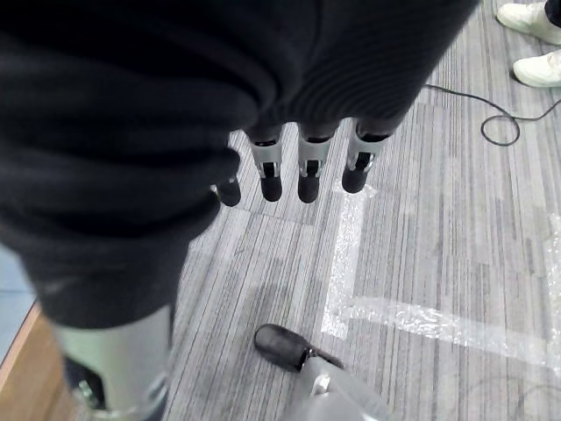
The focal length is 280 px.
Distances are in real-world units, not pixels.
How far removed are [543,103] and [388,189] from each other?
0.584 meters

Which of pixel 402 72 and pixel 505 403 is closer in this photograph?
pixel 402 72

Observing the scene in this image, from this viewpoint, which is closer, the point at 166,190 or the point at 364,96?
the point at 166,190

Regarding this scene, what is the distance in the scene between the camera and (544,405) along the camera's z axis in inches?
21.21

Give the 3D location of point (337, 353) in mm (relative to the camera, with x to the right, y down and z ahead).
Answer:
(146, 266, 569)

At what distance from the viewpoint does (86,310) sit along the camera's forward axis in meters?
0.064

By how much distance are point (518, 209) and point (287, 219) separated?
1.888ft

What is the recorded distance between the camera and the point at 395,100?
0.298ft

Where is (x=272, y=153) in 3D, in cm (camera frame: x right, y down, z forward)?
(0.3, -4.2, 16.3)

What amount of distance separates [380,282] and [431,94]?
582mm

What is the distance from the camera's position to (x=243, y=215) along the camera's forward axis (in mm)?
663

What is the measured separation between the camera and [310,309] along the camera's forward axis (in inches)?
23.41

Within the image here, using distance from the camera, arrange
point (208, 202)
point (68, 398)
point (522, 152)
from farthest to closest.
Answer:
point (522, 152) > point (68, 398) > point (208, 202)

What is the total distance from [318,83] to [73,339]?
101mm

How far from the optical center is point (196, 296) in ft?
1.964

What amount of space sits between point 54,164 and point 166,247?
2.8cm

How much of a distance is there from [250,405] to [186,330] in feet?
0.635

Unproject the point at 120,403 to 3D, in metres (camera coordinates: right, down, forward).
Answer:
(-0.060, 0.074, 0.112)

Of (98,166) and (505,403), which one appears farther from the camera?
(505,403)

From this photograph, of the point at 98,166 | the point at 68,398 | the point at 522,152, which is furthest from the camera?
the point at 522,152

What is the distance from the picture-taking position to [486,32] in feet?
2.886

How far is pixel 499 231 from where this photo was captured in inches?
25.89

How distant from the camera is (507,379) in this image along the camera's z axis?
553 mm
